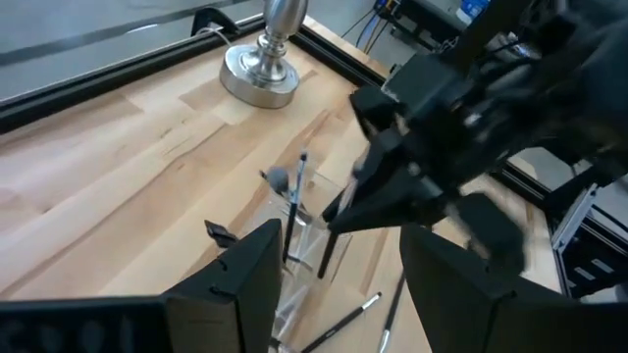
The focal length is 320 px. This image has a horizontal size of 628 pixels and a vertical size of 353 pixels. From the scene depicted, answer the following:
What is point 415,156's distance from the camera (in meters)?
0.231

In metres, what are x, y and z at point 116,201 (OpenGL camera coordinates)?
(-0.201, -0.022, -0.317)

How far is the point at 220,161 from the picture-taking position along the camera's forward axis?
404 mm

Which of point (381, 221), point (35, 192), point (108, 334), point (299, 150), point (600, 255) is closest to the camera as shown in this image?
point (108, 334)

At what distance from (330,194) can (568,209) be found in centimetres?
53.2

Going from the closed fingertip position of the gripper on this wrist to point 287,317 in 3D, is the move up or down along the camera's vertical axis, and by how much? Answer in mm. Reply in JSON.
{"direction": "down", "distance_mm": 118}

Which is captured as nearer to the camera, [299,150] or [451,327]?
[451,327]

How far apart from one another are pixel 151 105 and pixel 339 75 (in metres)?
0.398

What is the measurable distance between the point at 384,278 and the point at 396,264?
34 millimetres

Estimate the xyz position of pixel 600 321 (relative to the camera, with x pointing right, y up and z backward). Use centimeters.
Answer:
(3.6, -1.8, -4.0)

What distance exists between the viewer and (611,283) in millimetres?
689

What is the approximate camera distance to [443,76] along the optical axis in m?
0.183

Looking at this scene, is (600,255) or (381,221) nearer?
(381,221)

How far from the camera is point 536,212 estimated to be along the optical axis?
663mm

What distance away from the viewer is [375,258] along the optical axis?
408 millimetres

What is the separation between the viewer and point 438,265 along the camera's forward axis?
0.080 meters

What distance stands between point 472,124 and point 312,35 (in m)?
0.611

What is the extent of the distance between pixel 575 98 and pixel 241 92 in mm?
419

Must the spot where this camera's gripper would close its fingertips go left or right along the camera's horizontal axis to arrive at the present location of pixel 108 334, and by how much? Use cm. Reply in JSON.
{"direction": "left", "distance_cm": 3.4}

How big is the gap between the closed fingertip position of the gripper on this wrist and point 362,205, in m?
0.132

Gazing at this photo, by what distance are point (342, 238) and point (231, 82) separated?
291 millimetres

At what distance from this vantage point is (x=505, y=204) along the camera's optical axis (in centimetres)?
63.1

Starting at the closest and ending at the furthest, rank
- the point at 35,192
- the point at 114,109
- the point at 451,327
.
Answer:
the point at 451,327 → the point at 35,192 → the point at 114,109

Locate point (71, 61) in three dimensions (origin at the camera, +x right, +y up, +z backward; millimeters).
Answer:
(-1181, 568, -1511)

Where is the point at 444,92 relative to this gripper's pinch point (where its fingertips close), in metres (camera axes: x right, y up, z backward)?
(0.062, 0.068, -0.070)

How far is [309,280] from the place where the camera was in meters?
0.350

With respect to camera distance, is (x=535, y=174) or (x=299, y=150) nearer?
(x=299, y=150)
